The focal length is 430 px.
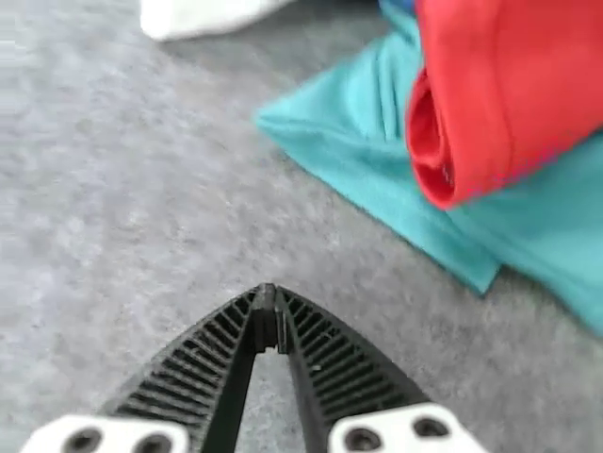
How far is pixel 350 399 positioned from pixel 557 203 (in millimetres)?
92

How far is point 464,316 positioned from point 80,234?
13.7 cm

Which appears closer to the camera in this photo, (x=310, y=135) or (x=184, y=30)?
(x=310, y=135)

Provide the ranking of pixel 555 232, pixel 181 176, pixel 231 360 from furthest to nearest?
pixel 181 176
pixel 555 232
pixel 231 360

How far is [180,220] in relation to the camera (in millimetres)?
154

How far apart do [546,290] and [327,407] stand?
105mm

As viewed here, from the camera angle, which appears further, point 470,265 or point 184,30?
point 184,30

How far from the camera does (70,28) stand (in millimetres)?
168

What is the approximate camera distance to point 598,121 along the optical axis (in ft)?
0.357

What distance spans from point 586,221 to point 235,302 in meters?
0.109

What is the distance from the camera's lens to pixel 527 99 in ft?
0.337

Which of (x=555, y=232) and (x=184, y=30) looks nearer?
(x=555, y=232)

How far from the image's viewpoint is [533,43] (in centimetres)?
10.0

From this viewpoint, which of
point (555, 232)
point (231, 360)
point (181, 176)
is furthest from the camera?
point (181, 176)

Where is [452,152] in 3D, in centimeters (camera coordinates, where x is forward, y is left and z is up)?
(10.2, -3.8, 1.7)

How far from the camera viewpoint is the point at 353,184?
5.91 inches

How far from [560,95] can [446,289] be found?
7.1 centimetres

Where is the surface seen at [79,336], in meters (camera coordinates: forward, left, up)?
(0.147, 0.072, -0.039)

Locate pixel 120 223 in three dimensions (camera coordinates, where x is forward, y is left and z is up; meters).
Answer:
(0.154, 0.061, 0.000)

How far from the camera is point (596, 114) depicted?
0.107m

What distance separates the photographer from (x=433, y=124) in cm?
11.6

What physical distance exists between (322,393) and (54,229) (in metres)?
0.117

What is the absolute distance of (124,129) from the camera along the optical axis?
0.525 ft
